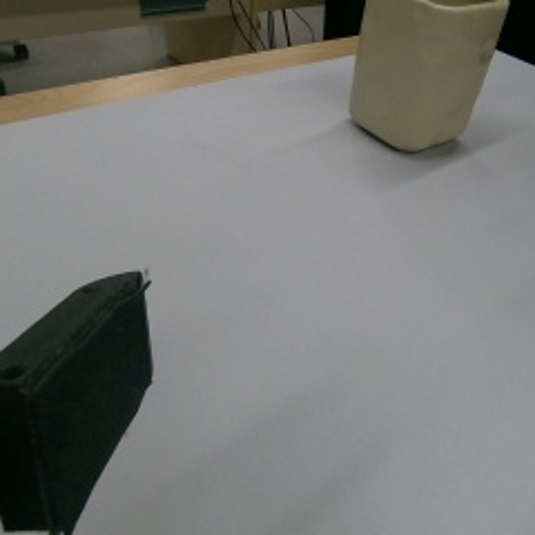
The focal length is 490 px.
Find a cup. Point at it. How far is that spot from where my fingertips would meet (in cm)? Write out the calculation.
Where the fingertips would meet: pixel (344, 299), depth ≈ 11.4 cm
Cup: pixel (422, 72), depth ≈ 33.2 cm
Forward = object depth − fingertip depth = 33.2 − 11.4 = 21.8 cm
Right of the fingertips ≈ 7.2 cm
Down from the fingertips ≈ -14.2 cm
Straight-line distance = √(forward² + right² + down²) = √(21.8² + 7.2² + (-14.2)²) = 27.0 cm
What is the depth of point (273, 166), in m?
0.35
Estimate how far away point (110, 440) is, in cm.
8.1
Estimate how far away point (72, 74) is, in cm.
181.3
